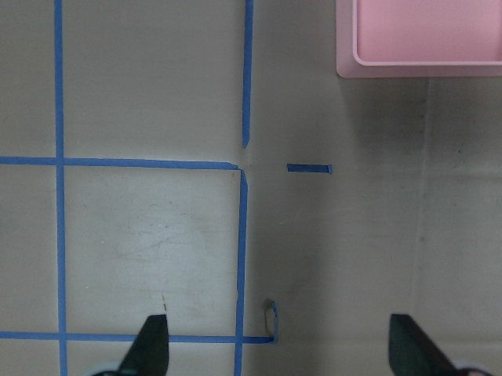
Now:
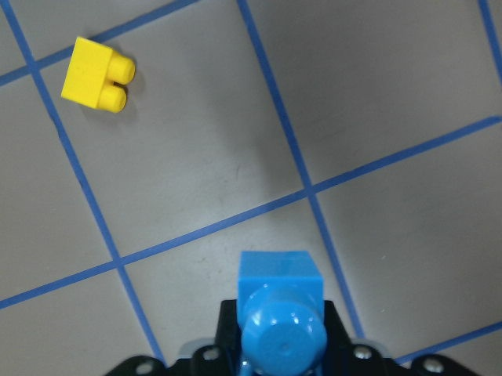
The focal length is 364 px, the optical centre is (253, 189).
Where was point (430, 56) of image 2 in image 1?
[194, 94]
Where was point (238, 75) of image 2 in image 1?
[34, 42]
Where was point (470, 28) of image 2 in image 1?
[233, 85]
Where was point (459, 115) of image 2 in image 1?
[202, 150]
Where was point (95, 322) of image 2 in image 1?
out of view
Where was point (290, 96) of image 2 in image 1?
[71, 78]
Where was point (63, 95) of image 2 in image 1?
out of view
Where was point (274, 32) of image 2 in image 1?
[77, 21]
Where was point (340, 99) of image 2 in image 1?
[111, 97]
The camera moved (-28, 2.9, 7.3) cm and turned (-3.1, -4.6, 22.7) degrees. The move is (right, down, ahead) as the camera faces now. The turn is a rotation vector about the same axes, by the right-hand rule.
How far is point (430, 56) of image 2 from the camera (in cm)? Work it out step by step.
Same point in image 1: (194, 94)
Lens distortion: small
Corrected for the turn = (194, 94) rotated by (3.1, 4.6, -22.7) degrees = (187, 99)
Disparity in x = 187 − 430 = -243 px
Pixels from centre = 187 − 253 = -66 px
Depth = (focal length × move right − pixels from centre × move ahead) ÷ disparity = (364 × (-28) − (-66) × 7.3) ÷ (-243) = (-10192 − (-481.8)) ÷ (-243) = -9710.2 ÷ (-243) = 40.0 cm
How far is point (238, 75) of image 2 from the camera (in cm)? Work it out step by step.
Same point in image 1: (34, 42)
Lens distortion: small
Corrected for the turn = (34, 42) rotated by (3.1, 4.6, -22.7) degrees = (27, 115)
Disparity in x = 27 − 238 = -211 px
Pixels from centre = 27 − 253 = -226 px
Depth = (focal length × move right − pixels from centre × move ahead) ÷ disparity = (364 × (-28) − (-226) × 7.3) ÷ (-211) = (-10192 − (-1649.8)) ÷ (-211) = -8542.2 ÷ (-211) = 40.5 cm
